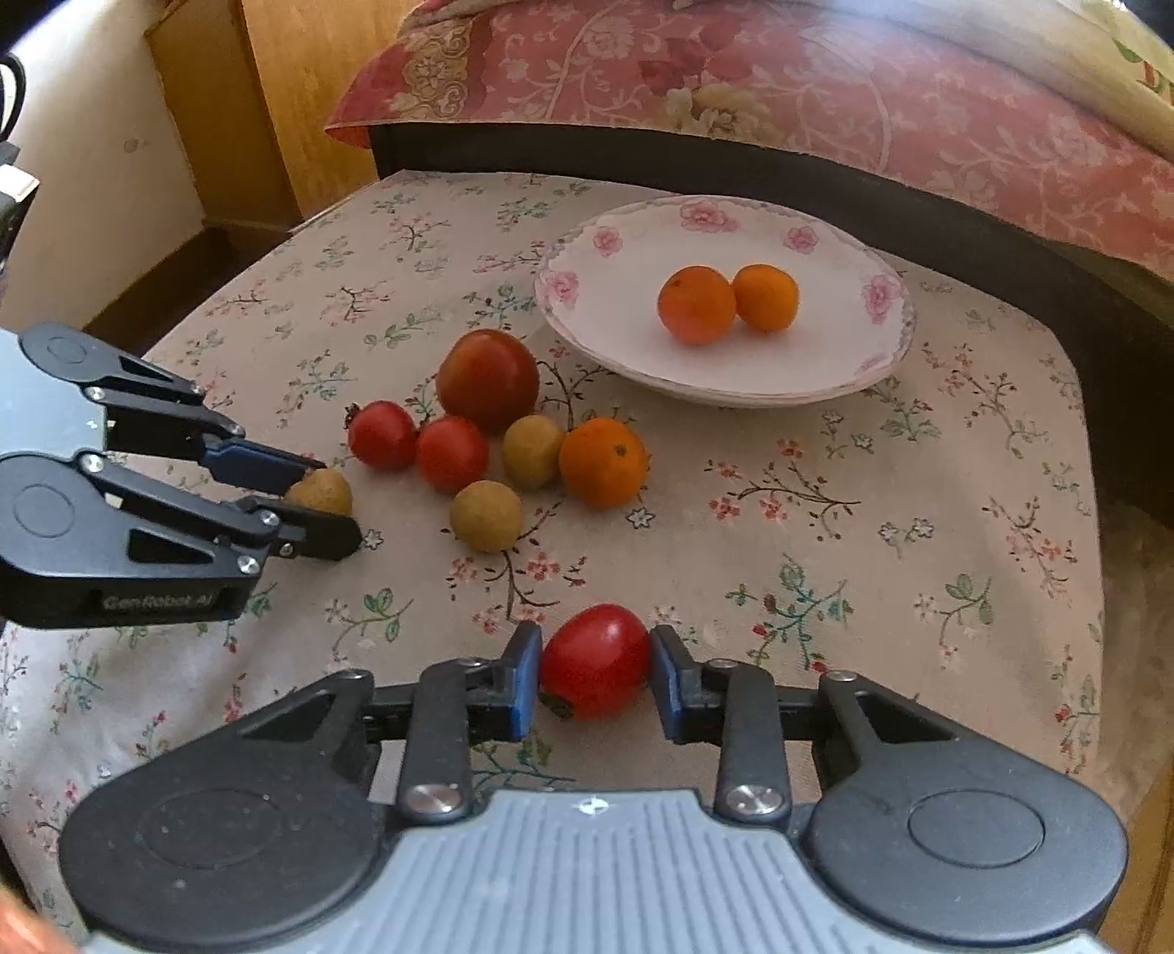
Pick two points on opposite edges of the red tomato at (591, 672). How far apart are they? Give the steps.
True size ≈ 3.1 cm
Edge pixels: (571, 713), (624, 608)
Size in pixels = √((624 − 571)² + (713 − 608)²) = 118 px
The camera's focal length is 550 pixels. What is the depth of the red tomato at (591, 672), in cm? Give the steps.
Depth = focal length × true size / size in pixels = 550 × 3.1 / 118 = 14.4 cm
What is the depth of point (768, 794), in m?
0.059
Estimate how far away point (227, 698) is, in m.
0.168
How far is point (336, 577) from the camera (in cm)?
19.7
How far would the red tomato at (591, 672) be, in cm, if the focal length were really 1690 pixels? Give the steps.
Depth = focal length × true size / size in pixels = 1690 × 3.1 / 118 = 44.4 cm
